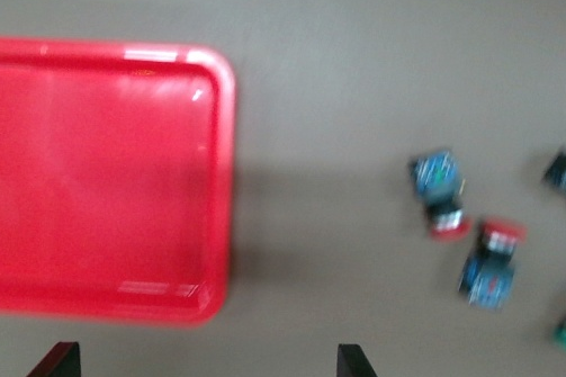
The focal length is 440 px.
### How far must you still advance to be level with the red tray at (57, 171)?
27.9 centimeters.

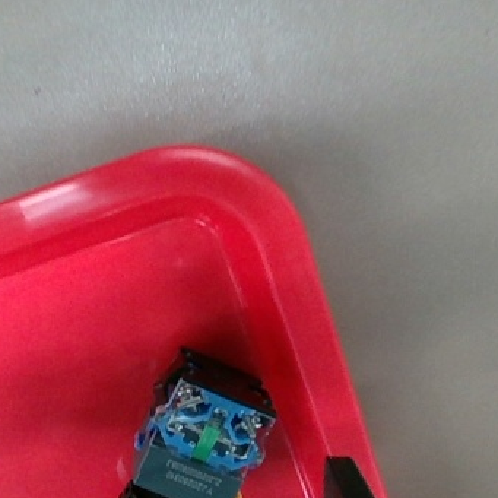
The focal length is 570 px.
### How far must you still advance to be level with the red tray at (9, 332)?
3.4 centimeters.

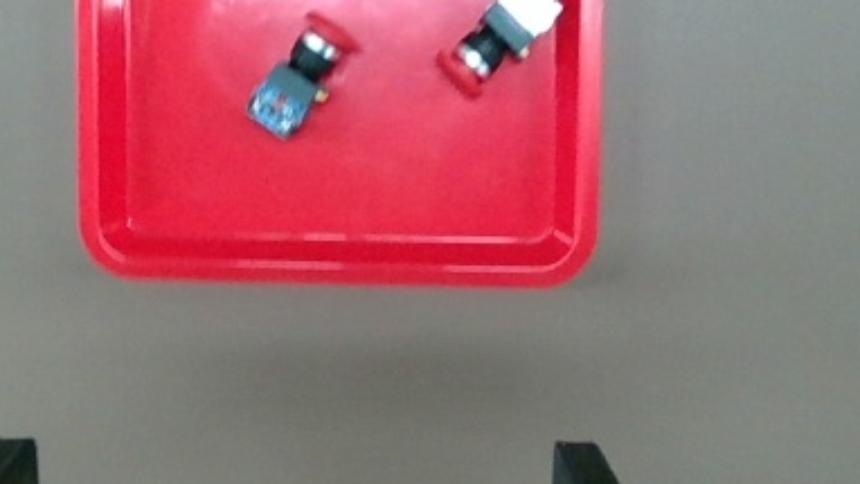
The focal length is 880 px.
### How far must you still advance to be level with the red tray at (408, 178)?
41.8 centimeters.

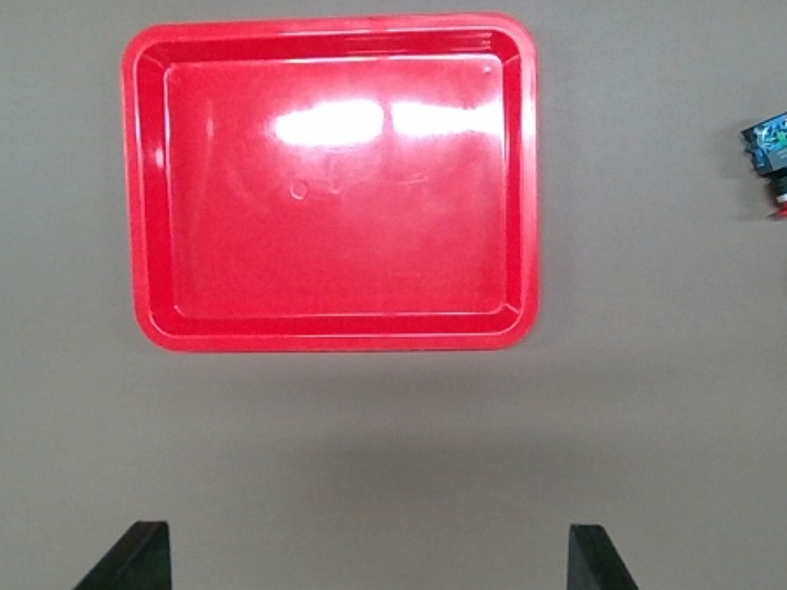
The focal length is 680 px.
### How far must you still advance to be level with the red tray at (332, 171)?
41.6 centimeters.

